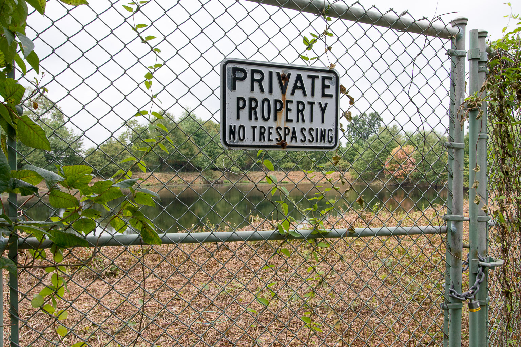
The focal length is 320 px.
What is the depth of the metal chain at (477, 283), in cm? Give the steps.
Endpoints: (449, 296), (484, 272)
True span ≈ 21.7 cm
Apparent span = √((484 − 449)² + (296 − 272)²) = 42 px
Distance = focal length × true span ÷ apparent span = 320 × 21.7 ÷ 42 = 165.3 cm
